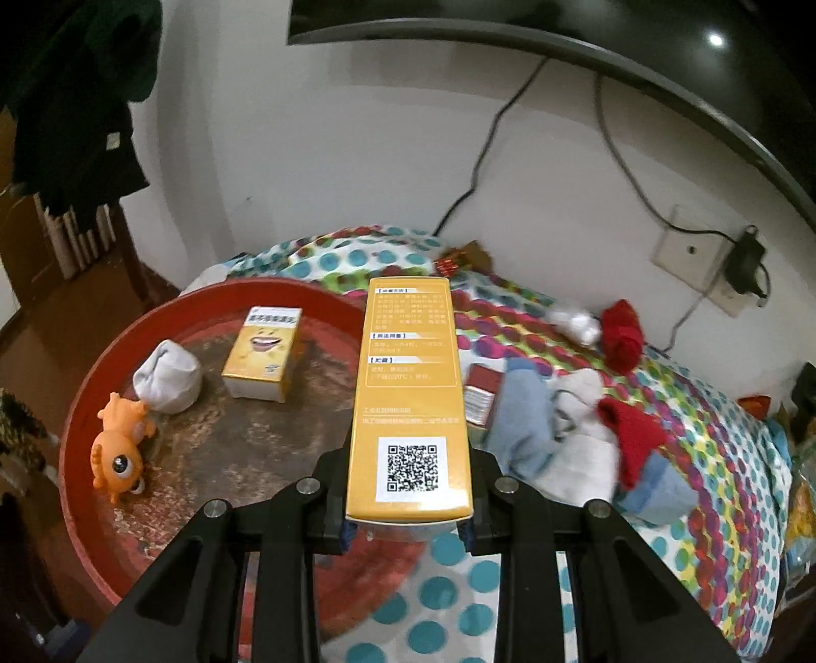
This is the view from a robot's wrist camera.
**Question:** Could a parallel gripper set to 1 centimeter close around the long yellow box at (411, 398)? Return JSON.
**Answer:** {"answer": false}

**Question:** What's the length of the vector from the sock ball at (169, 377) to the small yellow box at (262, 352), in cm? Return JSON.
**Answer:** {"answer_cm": 8.4}

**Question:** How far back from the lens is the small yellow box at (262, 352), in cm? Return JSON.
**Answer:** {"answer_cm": 24.5}

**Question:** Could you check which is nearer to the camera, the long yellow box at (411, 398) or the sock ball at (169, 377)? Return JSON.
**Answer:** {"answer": "long yellow box"}

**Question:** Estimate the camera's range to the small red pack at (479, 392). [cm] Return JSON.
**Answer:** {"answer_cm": 24.6}

